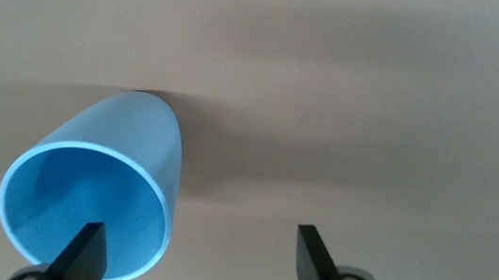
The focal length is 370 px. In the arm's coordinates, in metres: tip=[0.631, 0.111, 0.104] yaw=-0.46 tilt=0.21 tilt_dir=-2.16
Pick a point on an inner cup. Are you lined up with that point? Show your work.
Inner cup: pixel (61, 187)
Spot straight below the gripper: (216, 139)
Error right in the picture ~ -0.083 m
Error up in the picture ~ 0.001 m
Picture right, in the arm's axes = (cos(yaw), sin(yaw)) = (cos(-0.46), sin(-0.46)) = (0.896, -0.444)
Picture up, in the arm's axes = (-sin(yaw), cos(yaw)) = (0.444, 0.896)
Move = error right * picture right + error up * picture up = -0.083 * (0.896, -0.444) + 0.001 * (0.444, 0.896) = (-0.074, 0.038) m
New position = tip + move = (0.631, 0.111) + (-0.074, 0.038) = (0.557, 0.149) m
Length of the move = sqrt((-0.074)**2 + 0.038**2) = 0.083 m
Lined up (within 0.02 m)? 0.083 >= 0.02, so no
